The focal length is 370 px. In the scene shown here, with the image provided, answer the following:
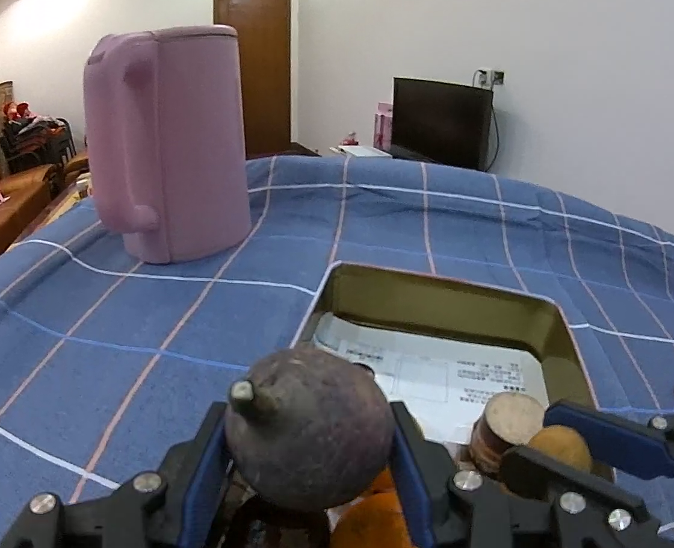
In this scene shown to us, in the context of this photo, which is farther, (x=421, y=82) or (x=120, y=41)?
(x=421, y=82)

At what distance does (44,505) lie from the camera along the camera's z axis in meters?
0.049

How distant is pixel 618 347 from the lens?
0.243m

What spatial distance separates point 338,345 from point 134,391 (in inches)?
4.98

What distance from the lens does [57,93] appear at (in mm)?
2774

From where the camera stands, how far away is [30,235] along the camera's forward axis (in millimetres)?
301

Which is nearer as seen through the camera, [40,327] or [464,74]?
[40,327]

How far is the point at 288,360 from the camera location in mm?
97

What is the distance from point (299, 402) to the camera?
0.085 m

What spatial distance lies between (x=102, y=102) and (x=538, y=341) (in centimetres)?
33.6

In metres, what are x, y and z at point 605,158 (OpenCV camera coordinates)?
(0.993, -0.458, 1.048)

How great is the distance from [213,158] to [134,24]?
13.740ft

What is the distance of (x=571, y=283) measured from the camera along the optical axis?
0.330 meters

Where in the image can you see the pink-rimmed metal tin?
[442, 285]

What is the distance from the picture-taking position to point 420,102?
70.76 inches

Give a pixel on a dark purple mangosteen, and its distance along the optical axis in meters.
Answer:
(309,436), 0.081 meters

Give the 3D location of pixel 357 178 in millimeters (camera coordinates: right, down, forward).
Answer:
(24, -109, 411)

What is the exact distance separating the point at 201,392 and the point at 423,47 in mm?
2330

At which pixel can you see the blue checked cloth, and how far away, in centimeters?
(47, 364), 18.5 centimeters

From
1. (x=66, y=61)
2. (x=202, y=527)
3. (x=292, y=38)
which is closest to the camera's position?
(x=202, y=527)
